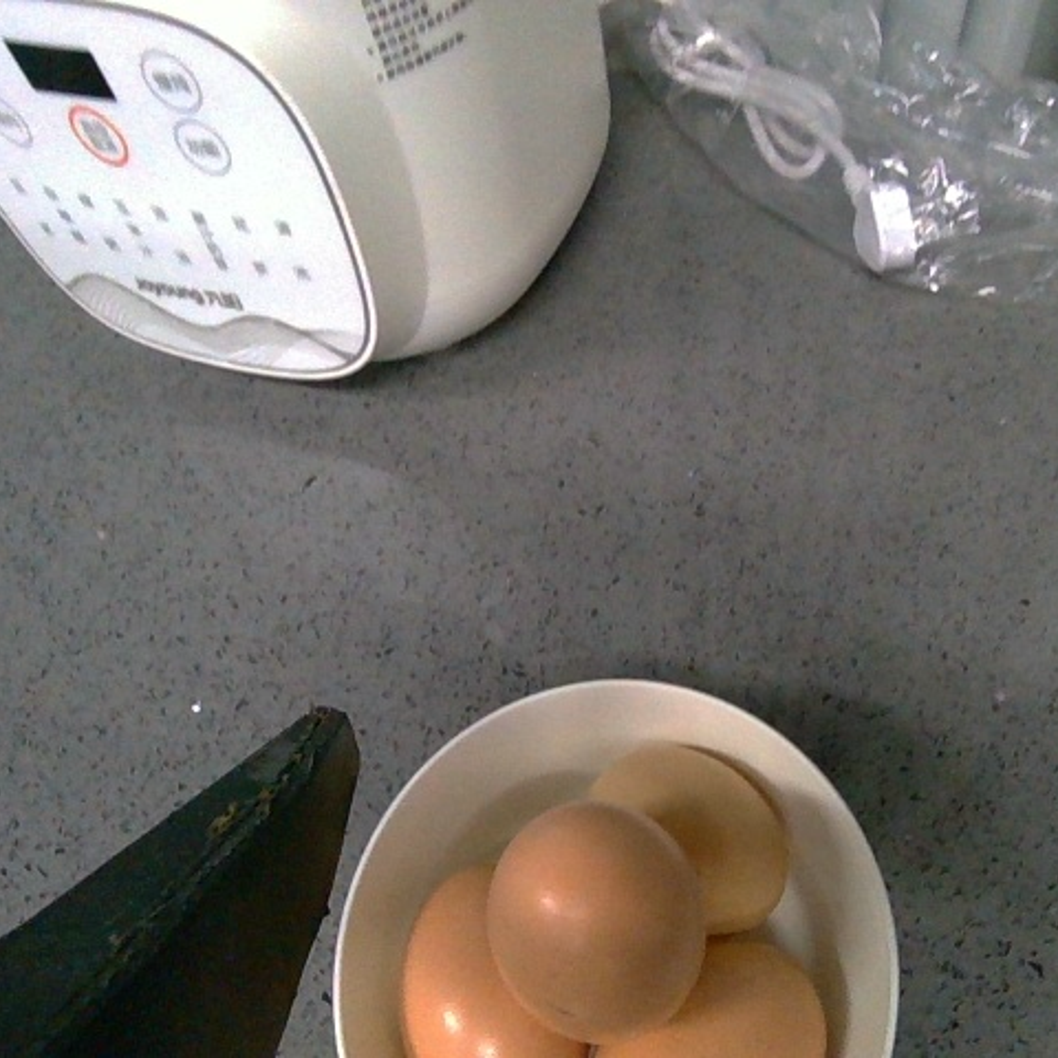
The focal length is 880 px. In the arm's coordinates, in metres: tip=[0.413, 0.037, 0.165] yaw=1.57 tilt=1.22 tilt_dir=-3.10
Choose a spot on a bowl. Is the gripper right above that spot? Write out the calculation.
Bowl: pixel (825, 849)
Going straight down, the gripper lands at: (710, 940)
Error right in the picture ≈ 0.027 m
Error up in the picture ≈ 0.027 m
Picture right, in the arm's axes = (cos(yaw), sin(yaw)) = (cos(1.57), sin(1.57)) = (0.001, 1.000)
Picture up, in the arm's axes = (-sin(yaw), cos(yaw)) = (-1.000, 0.001)
Move = error right × picture right + error up × picture up = 0.027 × (0.001, 1.000) + 0.027 × (-1.000, 0.001) = (-0.027, 0.027) m
New position = tip + move = (0.413, 0.037) + (-0.027, 0.027) = (0.386, 0.064) m
Length of the move = √((-0.027)² + 0.027²) = 0.038 m
Lined up (within 0.02 m)? 0.038 ≥ 0.02, so no
